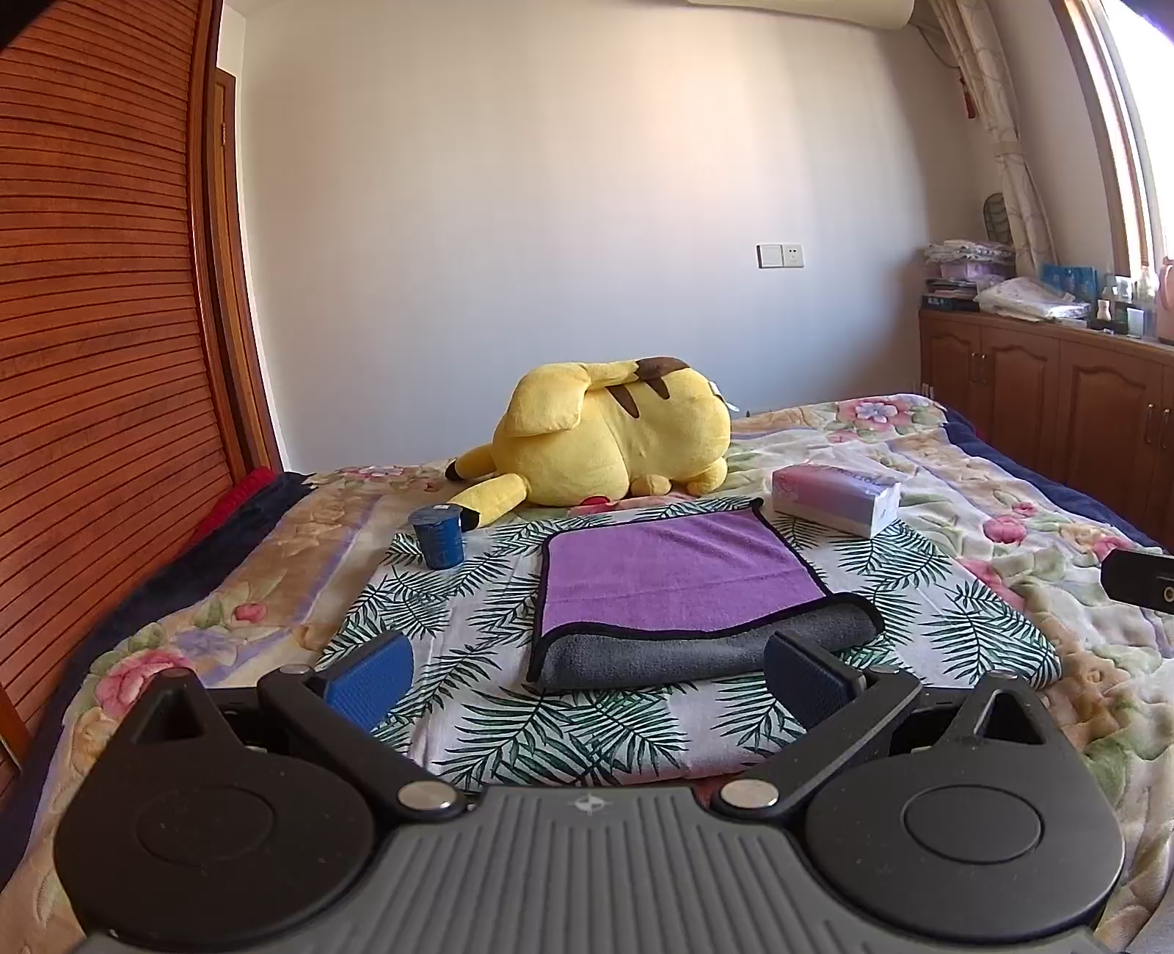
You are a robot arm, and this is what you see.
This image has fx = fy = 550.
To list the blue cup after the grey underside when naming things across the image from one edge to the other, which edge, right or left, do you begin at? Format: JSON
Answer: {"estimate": "right"}
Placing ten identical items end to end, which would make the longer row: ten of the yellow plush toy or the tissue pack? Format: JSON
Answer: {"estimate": "the yellow plush toy"}
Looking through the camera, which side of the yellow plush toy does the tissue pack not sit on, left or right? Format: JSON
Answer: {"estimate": "left"}
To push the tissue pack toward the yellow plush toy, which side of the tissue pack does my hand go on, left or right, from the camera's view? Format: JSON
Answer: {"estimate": "right"}
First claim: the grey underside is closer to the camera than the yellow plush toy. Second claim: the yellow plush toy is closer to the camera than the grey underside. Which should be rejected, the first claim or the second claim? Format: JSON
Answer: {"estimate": "the second claim"}
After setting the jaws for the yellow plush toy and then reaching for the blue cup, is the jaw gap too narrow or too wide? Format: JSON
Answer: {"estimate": "too wide"}
